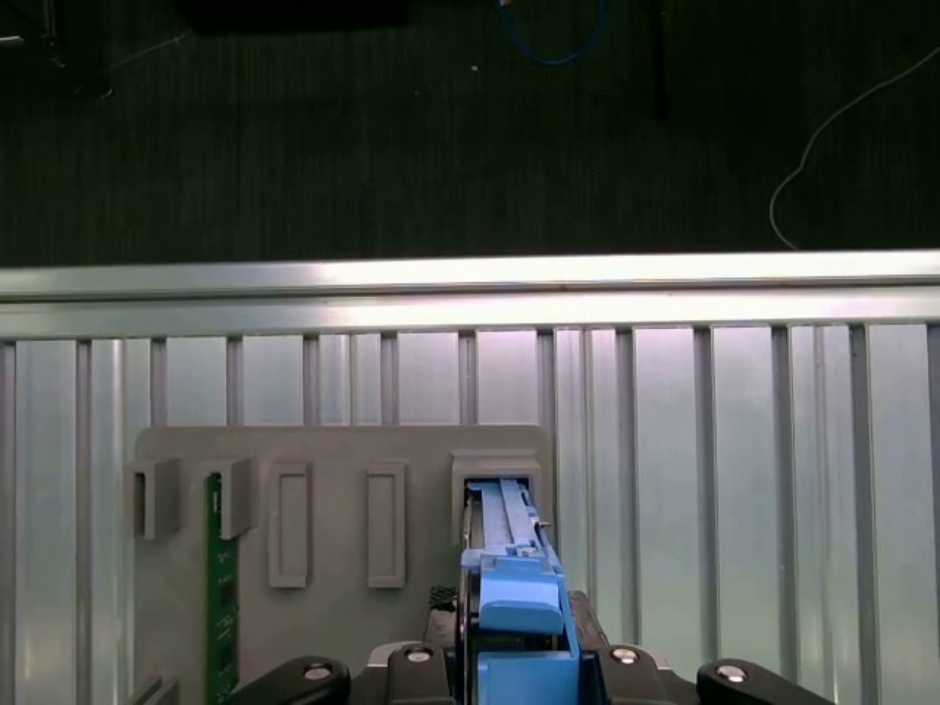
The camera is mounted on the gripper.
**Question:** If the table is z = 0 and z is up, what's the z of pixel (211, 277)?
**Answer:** Roughly 0.0 inches.

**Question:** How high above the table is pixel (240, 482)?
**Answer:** Roughly 0.8 inches.

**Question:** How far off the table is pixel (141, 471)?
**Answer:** Roughly 1.1 inches.

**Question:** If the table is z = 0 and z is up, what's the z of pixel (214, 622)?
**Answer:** Roughly 1.1 inches.

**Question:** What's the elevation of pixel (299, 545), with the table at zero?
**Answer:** Roughly 0.6 inches.

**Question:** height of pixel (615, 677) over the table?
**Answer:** Roughly 7.7 inches.

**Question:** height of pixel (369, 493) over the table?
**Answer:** Roughly 0.6 inches.

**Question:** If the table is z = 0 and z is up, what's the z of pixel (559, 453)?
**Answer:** Roughly 0.0 inches.

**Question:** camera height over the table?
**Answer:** Roughly 11.6 inches.

